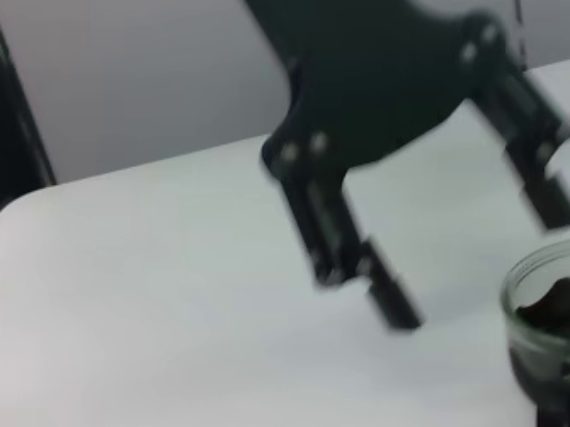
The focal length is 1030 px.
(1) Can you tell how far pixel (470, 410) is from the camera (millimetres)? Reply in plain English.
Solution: The depth is 416 millimeters.
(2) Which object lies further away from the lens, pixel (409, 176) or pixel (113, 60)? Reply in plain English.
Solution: Pixel (113, 60) is further away.
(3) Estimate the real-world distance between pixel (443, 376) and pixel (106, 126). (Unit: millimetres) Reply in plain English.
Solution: I get 481 millimeters.
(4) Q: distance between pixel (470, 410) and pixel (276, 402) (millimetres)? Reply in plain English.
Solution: The distance is about 86 millimeters.
